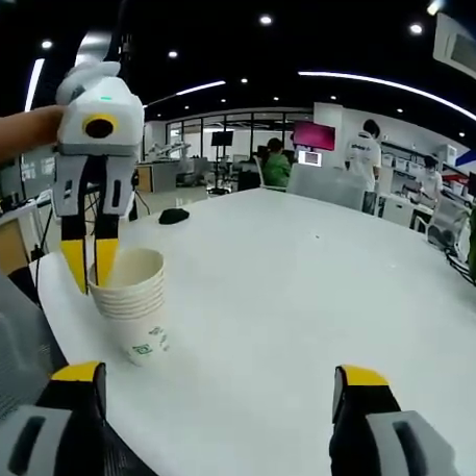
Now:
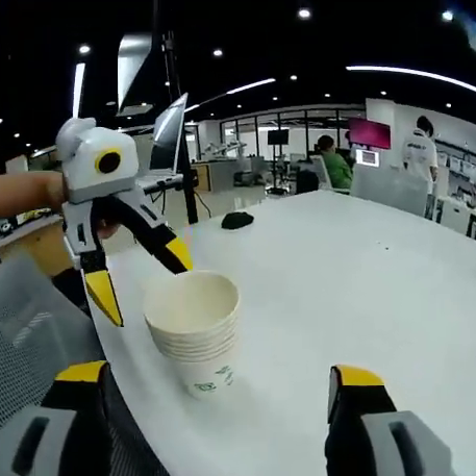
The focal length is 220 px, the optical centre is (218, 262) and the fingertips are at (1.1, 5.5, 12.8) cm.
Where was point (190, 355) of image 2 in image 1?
[123, 312]
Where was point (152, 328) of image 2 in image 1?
[93, 290]
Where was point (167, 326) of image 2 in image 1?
[104, 286]
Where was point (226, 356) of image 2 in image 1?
[156, 315]
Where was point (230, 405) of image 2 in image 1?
[169, 372]
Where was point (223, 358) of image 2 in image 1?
[154, 317]
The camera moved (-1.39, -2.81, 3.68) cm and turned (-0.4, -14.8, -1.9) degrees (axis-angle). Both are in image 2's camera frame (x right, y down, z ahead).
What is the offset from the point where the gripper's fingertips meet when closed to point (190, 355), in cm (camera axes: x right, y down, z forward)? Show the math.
Same point in image 1: (123, 312)
Lens distortion: small
Corrected for the turn = (123, 312) rotated by (0.4, 14.8, 1.9) degrees = (184, 305)
Parallax in y = 305 − 355 = -50 px
Pixels from centre = 305 − 262 = 43 px
Depth = (focal length × move down − pixels from centre × move ahead) ÷ parallax = (220 × (-2.81) − 43 × 3.68) ÷ (-50) = (-618.2 − 158.24) ÷ (-50) = -776.44 ÷ (-50) = 15.5 cm
Right of the camera ≈ -2.1 cm
Down from the camera ≈ 7.1 cm
Offset = (right, down, depth) − fingertips = (-2.1, 7.1, 15.5) − (1.1, 5.5, 12.8) = (-3.2, 1.6, 2.7) cm
Between the fingers? no
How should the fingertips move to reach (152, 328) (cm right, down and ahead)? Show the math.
Same point in image 1: (93, 290)
Lens distortion: noticeable, but triangulation still works here
Corrected for the turn = (93, 290) rotated by (0.4, 14.8, 1.9) degrees = (159, 283)
Parallax in y = 283 − 328 = -45 px
Pixels from centre = 283 − 262 = 21 px
Depth = (focal length × move down − pixels from centre × move ahead) ÷ parallax = (220 × (-2.81) − 21 × 3.68) ÷ (-45) = (-618.2 − 77.28) ÷ (-45) = -695.48 ÷ (-45) = 15.5 cm
Right of the camera ≈ -4.9 cm
Down from the camera ≈ 5.0 cm
Offset = (right, down, depth) − fingertips = (-4.9, 5.0, 15.5) − (1.1, 5.5, 12.8) = (-6.0, -0.5, 2.7) cm
Between the fingers? no
